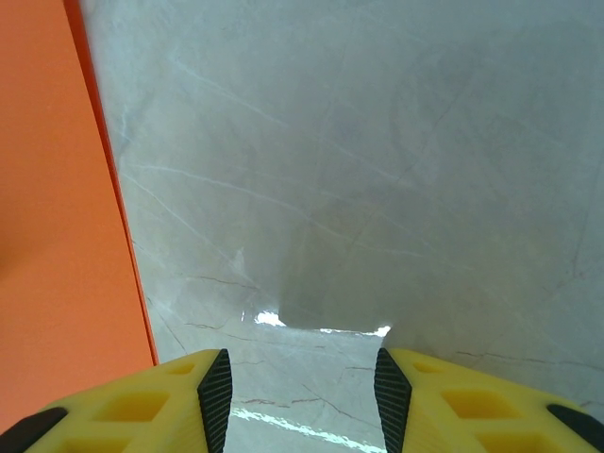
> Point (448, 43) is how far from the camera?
67 mm
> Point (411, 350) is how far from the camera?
88 mm
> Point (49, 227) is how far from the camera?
123 mm
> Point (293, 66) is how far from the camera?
80 mm
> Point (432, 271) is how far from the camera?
80 mm
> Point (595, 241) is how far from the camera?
66 mm
